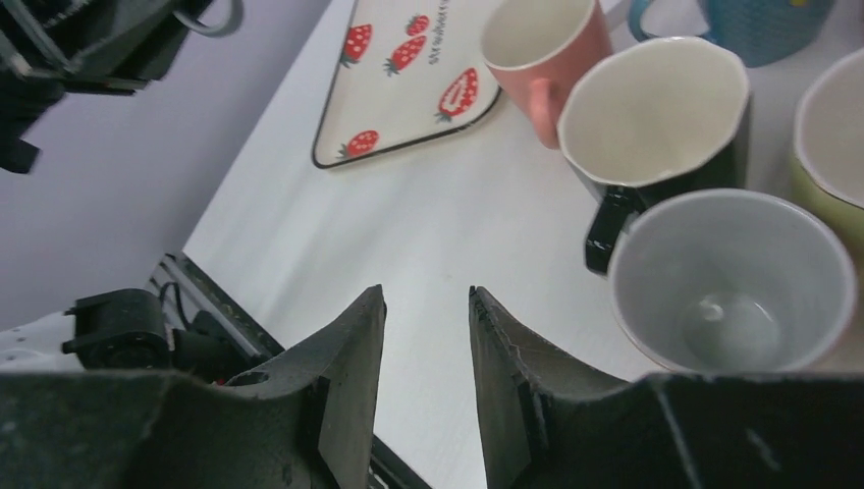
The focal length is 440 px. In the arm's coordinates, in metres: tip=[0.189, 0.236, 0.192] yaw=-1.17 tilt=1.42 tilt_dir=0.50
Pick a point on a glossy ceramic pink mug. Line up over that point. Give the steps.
Glossy ceramic pink mug: at (544, 40)
Going straight down, the gripper lands at: (587, 386)
Gap right in the picture ≈ 0.033 m (measured parallel to the ground, though from here the point appears left of the landing spot)
Gap up in the picture ≈ 0.231 m
Picture right, in the arm's axes = (cos(yaw), sin(yaw)) = (cos(-1.17), sin(-1.17)) = (0.390, -0.921)
Picture up, in the arm's axes = (-sin(yaw), cos(yaw)) = (0.921, 0.390)
Move = gap right × picture right + gap up × picture up = 0.033 × (0.390, -0.921) + 0.231 × (0.921, 0.390) = (0.226, 0.060) m
New position = tip + move = (0.189, 0.236) + (0.226, 0.060) = (0.415, 0.296) m
Distance to move = √(0.226² + 0.060²) = 0.234 m
Already lined up (within 0.02 m)? 0.234 ≥ 0.02, so no
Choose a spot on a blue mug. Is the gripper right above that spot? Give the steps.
Blue mug: at (763, 30)
Going straight down, the gripper lands at: (587, 386)
Gap right in the picture ≈ 0.153 m
Gap up in the picture ≈ 0.184 m
Picture right, in the arm's axes = (cos(yaw), sin(yaw)) = (cos(-1.17), sin(-1.17)) = (0.390, -0.921)
Picture up, in the arm's axes = (-sin(yaw), cos(yaw)) = (0.921, 0.390)
Move = gap right × picture right + gap up × picture up = 0.153 × (0.390, -0.921) + 0.184 × (0.921, 0.390) = (0.229, -0.069) m
New position = tip + move = (0.189, 0.236) + (0.229, -0.069) = (0.418, 0.167) m
Distance to move = √(0.229² + (-0.069)²) = 0.239 m
Lined up (within 0.02 m)? 0.239 ≥ 0.02, so no
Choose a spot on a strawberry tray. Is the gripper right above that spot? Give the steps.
Strawberry tray: at (415, 89)
Going straight down, the gripper lands at: (587, 386)
Gap right in the picture ≈ -0.131 m
Gap up in the picture ≈ 0.344 m
Picture right, in the arm's axes = (cos(yaw), sin(yaw)) = (cos(-1.17), sin(-1.17)) = (0.390, -0.921)
Picture up, in the arm's axes = (-sin(yaw), cos(yaw)) = (0.921, 0.390)
Move = gap right × picture right + gap up × picture up = -0.131 × (0.390, -0.921) + 0.344 × (0.921, 0.390) = (0.266, 0.255) m
New position = tip + move = (0.189, 0.236) + (0.266, 0.255) = (0.455, 0.491) m
Distance to move = √(0.266² + 0.255²) = 0.368 m
Lined up (within 0.02 m)? 0.368 ≥ 0.02, so no
